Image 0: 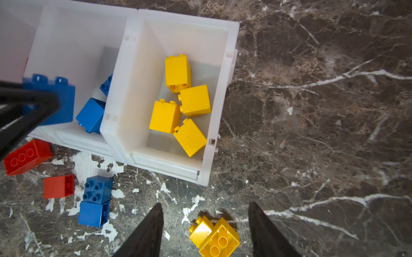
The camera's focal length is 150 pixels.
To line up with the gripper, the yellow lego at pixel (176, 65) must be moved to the right in this image.
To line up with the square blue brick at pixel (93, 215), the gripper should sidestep left.
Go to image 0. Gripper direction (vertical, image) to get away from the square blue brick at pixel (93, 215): up.
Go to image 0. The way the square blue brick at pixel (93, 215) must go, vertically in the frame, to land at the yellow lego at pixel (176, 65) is up.
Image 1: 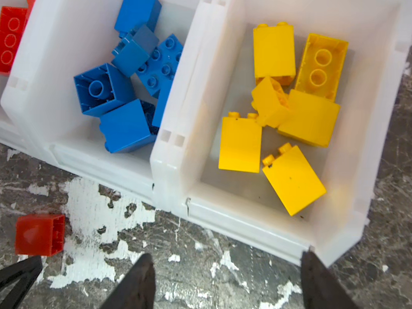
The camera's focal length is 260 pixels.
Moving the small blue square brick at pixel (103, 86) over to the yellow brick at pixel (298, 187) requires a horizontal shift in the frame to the right.
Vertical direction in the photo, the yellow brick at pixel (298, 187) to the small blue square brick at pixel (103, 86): up.
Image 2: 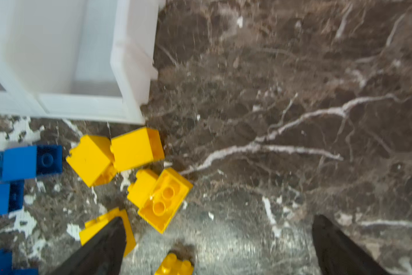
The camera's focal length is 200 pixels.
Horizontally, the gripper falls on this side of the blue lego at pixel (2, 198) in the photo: right
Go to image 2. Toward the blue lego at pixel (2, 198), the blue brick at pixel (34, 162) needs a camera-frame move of 5 cm to the left, 4 cm down and 1 cm forward.
